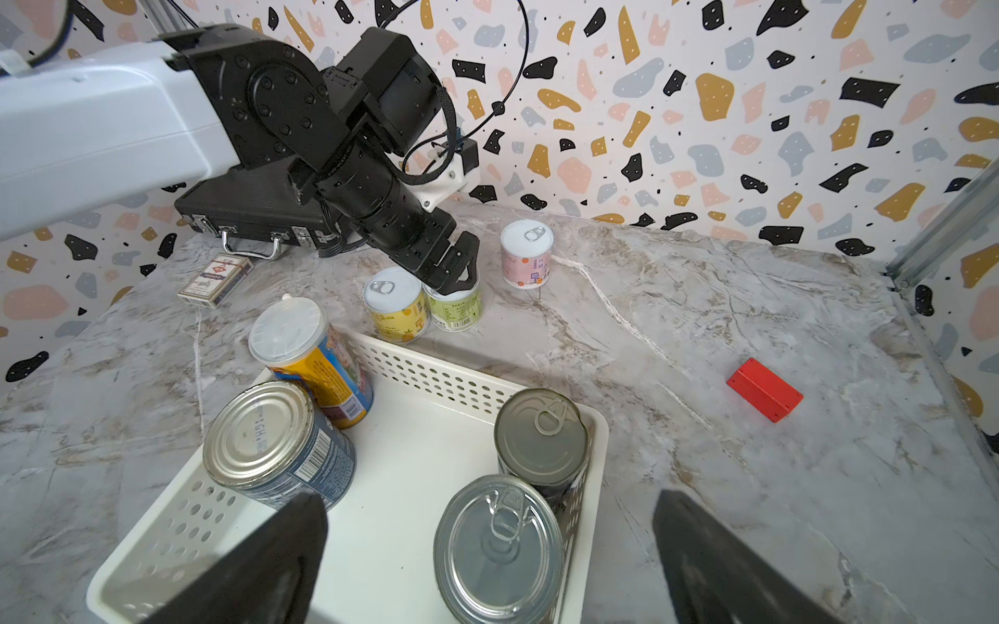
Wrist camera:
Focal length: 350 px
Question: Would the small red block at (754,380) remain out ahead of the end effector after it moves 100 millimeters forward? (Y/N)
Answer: Y

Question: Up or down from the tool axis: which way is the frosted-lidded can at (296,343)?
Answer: You'd move down.

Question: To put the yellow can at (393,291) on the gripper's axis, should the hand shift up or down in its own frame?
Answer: In the gripper's frame, pointing straight at the yellow can at (393,291) requires the gripper to move down.

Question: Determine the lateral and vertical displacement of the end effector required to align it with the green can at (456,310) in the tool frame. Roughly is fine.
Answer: In the tool frame, pointing the fingers straight at the green can at (456,310) calls for a shift of 5 centimeters to the left and 11 centimeters down.

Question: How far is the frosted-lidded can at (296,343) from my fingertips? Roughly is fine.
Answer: That's about 26 centimeters.

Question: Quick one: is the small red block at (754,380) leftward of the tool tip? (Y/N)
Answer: N

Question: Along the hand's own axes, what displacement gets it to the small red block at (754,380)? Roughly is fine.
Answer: Move 28 centimeters to the right, 15 centimeters down and 25 centimeters forward.

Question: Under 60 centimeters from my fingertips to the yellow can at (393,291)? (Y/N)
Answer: Y

